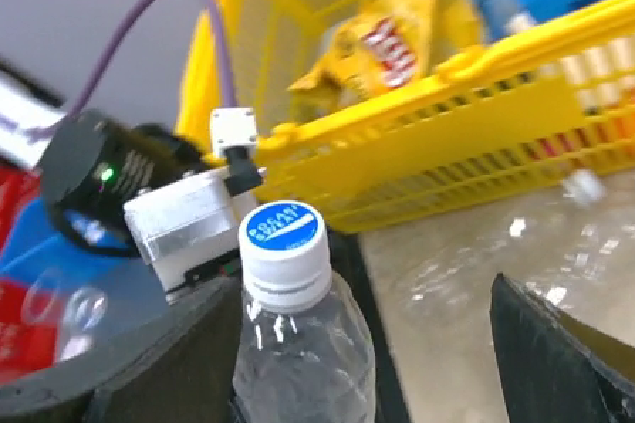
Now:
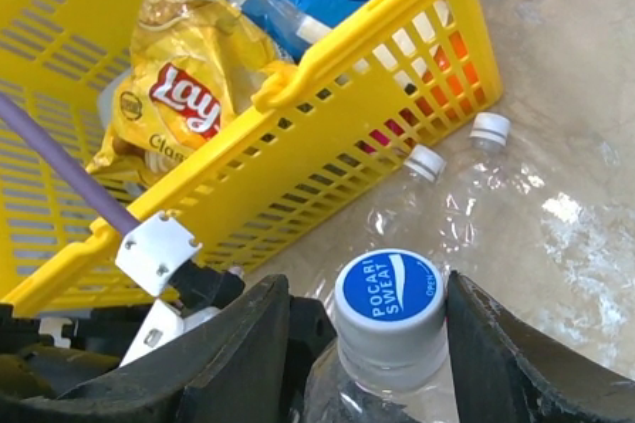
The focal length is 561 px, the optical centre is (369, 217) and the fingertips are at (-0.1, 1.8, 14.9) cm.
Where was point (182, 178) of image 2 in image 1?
[354, 116]
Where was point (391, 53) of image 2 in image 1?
[582, 68]
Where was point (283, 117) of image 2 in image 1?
[459, 94]
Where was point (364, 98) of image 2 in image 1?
[542, 103]
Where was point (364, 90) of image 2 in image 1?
[544, 95]
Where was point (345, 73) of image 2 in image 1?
[530, 72]
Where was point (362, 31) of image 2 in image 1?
[557, 38]
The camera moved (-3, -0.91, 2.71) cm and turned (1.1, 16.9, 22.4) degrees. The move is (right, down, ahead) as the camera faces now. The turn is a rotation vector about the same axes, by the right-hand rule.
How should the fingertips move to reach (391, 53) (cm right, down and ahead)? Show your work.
Match in image 1: (582, 68)
Lens distortion: small
Corrected for the turn = (582, 68) rotated by (-1.1, -16.9, -22.4) degrees = (345, 51)
Disparity in x = 345 - 391 = -46 px
Pixels from centre = 345 - 369 = -24 px
Depth = (focal length * move right - pixels from centre * move ahead) / disparity = (561 * (-3) - (-24) * 2.71) / (-46) = (-1683 - (-65.04)) / (-46) = -1617.96 / (-46) = 35.2 cm
Right of the camera = (x - centre x) * depth / focal length = (391 - 369) * 35.2 / 561 = 1.4 cm
Down from the camera = (y - centre y) * depth / focal length = (53 - 217) * 35.2 / 561 = -10.3 cm
Offset = (right, down, depth) - fingertips = (1.4, -10.3, 35.2) - (-0.1, 1.8, 14.9) = (1.5, -12.1, 20.3) cm
Between the fingers? no
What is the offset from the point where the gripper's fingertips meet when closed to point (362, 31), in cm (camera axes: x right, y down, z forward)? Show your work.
Match in image 1: (557, 38)
Lens distortion: small
Corrected for the turn = (557, 38) rotated by (-1.1, -16.9, -22.4) degrees = (313, 31)
Disparity in x = 313 - 362 = -49 px
Pixels from centre = 313 - 369 = -56 px
Depth = (focal length * move right - pixels from centre * move ahead) / disparity = (561 * (-3) - (-56) * 2.71) / (-49) = (-1683 - (-151.76)) / (-49) = -1531.24 / (-49) = 31.2 cm
Right of the camera = (x - centre x) * depth / focal length = (362 - 369) * 31.2 / 561 = -0.4 cm
Down from the camera = (y - centre y) * depth / focal length = (31 - 217) * 31.2 / 561 = -10.3 cm
Offset = (right, down, depth) - fingertips = (-0.4, -10.3, 31.2) - (-0.1, 1.8, 14.9) = (-0.3, -12.1, 16.3) cm
Between the fingers? no
